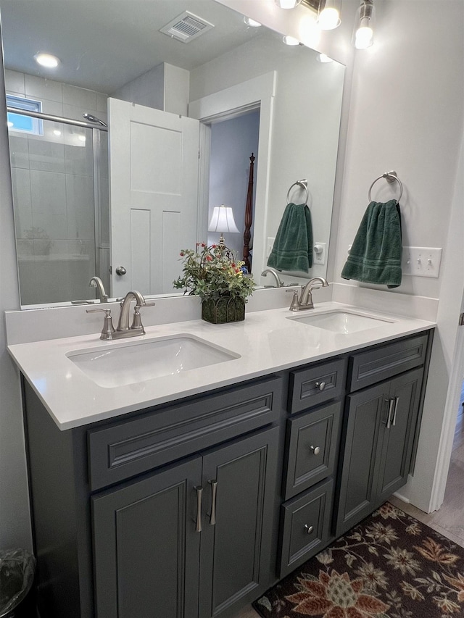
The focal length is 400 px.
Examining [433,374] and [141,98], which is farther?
[433,374]

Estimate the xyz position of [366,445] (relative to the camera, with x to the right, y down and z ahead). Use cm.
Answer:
(53, 53, 156)

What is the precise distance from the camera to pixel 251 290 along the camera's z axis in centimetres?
161

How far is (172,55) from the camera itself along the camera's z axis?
143cm

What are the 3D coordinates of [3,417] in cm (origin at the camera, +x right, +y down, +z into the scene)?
(-70, 34, 123)

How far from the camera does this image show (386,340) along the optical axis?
150cm

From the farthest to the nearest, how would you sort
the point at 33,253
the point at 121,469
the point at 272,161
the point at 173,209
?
1. the point at 272,161
2. the point at 173,209
3. the point at 33,253
4. the point at 121,469

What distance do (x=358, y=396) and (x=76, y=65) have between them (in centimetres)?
145

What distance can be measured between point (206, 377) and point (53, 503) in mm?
521

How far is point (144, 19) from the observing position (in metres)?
1.35

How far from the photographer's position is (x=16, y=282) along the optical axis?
1.22 meters

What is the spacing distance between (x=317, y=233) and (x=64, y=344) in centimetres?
138

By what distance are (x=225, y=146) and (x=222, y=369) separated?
3.37 feet

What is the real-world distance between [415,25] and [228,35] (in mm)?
850

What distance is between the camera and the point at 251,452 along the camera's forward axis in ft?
3.71

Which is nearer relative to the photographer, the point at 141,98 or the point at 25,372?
the point at 25,372

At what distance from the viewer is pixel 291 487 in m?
1.31

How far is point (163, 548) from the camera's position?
0.98 metres

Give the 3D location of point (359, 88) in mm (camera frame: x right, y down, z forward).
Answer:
(635, -1098, 1982)

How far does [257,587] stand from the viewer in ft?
4.15

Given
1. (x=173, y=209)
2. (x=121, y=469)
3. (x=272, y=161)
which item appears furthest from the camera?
(x=272, y=161)

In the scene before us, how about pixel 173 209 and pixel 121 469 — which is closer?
pixel 121 469

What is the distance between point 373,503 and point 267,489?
0.75 metres
